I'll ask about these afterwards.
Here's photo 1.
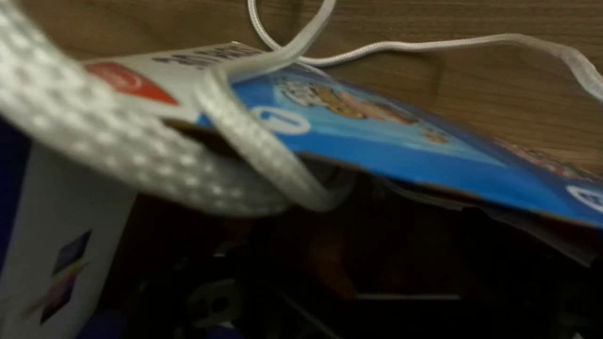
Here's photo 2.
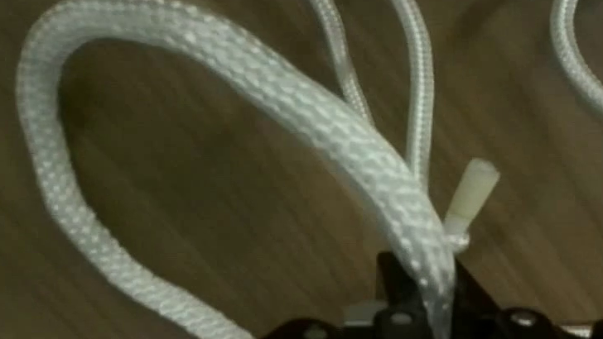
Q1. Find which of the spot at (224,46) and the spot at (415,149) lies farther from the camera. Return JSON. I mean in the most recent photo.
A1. {"answer": "spot at (415,149)"}

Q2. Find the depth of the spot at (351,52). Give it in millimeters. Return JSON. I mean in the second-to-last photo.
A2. {"answer_mm": 276}

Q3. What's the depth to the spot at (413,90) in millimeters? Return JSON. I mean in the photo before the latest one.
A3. {"answer_mm": 287}

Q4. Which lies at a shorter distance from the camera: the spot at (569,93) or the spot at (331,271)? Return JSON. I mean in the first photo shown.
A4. {"answer": "spot at (569,93)"}

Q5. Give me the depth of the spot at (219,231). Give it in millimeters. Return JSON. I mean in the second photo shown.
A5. {"answer_mm": 247}

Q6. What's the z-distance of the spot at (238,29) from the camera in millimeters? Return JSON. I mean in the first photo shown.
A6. {"answer_mm": 275}

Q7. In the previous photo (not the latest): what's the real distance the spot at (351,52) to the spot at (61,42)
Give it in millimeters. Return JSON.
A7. {"answer_mm": 238}

